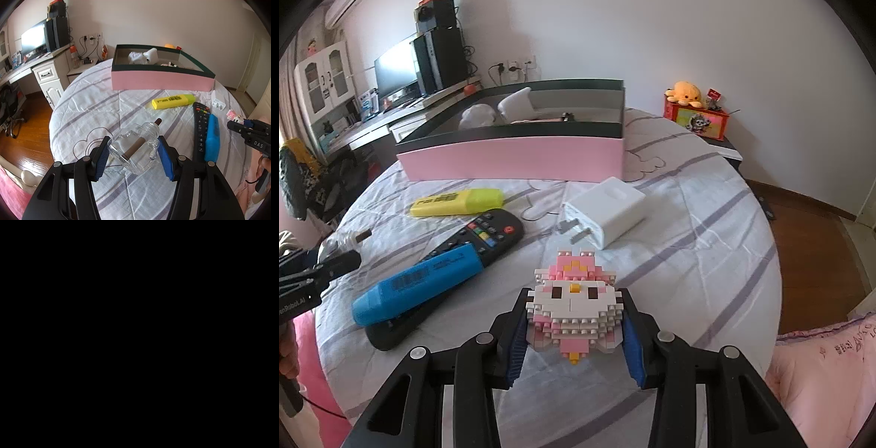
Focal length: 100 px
1. which of the surface at [194, 73] and the striped bedspread at [88, 108] does the camera see from farther away
surface at [194, 73]
2. which of the surface at [202, 106] and the surface at [98, 131] does the camera see from farther away
surface at [202, 106]
3. which of the surface at [204, 77] and the blue highlighter at [212, 138] does the camera see from farther away
surface at [204, 77]
